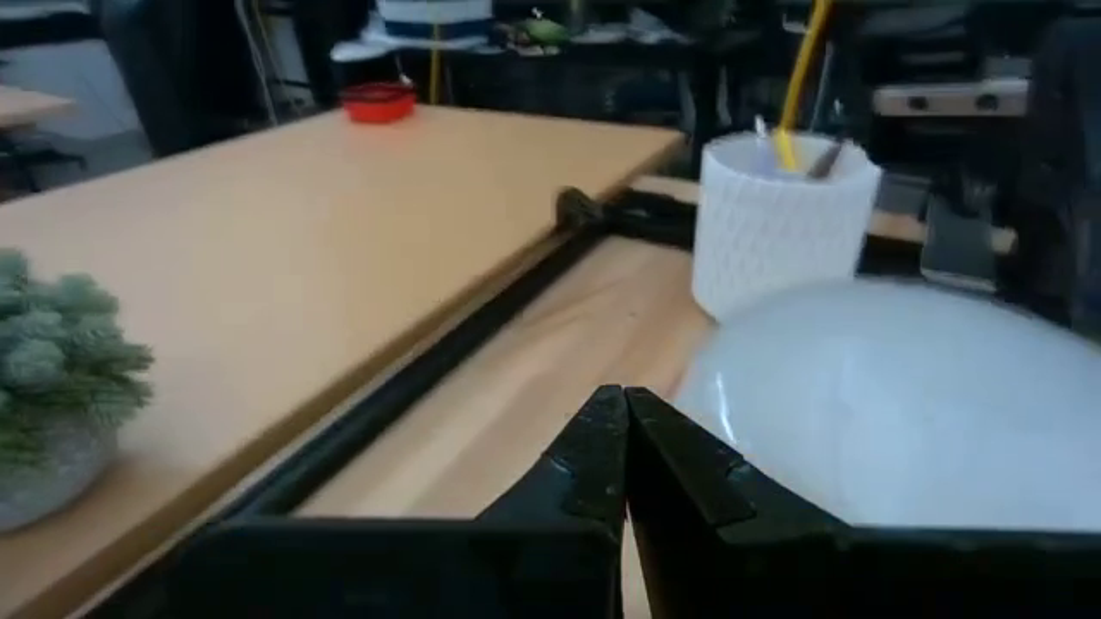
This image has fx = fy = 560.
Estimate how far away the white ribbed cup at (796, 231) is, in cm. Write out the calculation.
Actual size ≈ 11.2 cm
Edges: (696, 223), (863, 238)
Apparent size = √((863 − 696)² + (238 − 223)²) = 168 px
Depth = focal length × actual size / apparent size = 560 × 11.2 / 168 = 37.3 cm
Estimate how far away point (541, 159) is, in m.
0.826
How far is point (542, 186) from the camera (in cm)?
72.3
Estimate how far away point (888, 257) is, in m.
0.473
